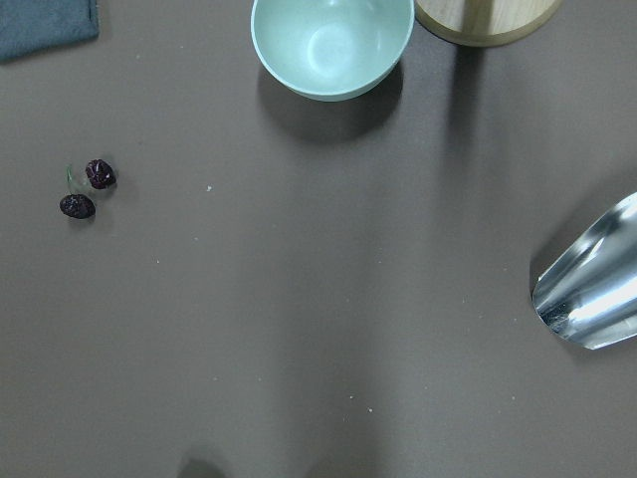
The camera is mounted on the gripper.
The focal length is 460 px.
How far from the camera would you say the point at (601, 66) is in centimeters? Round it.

Looks like 39 cm.

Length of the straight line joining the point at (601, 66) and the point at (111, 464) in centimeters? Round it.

My estimate is 56 cm.

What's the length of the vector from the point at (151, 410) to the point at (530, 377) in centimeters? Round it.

About 33 cm, straight-line.

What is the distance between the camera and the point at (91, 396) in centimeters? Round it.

Estimated at 43 cm.

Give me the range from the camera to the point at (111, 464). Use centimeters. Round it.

42 cm.

